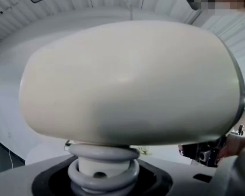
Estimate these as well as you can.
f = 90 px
closest to cam between pixel (49, 153) and pixel (54, 79)?
Answer:
pixel (54, 79)
Pixel (113, 151) is how far from the camera (m)? No need to be exact.
Answer:
0.06
Say whether pixel (102, 141) is located less than 0.03 m from the camera that shot this. Return a boolean.
Answer:
False
Compute the depth of pixel (30, 88) in camera coordinates. Answer in m. No need to be exact.
Answer:
0.05
At what distance from the camera does pixel (104, 168) appear (m)? No need to be exact.
Answer:
0.05
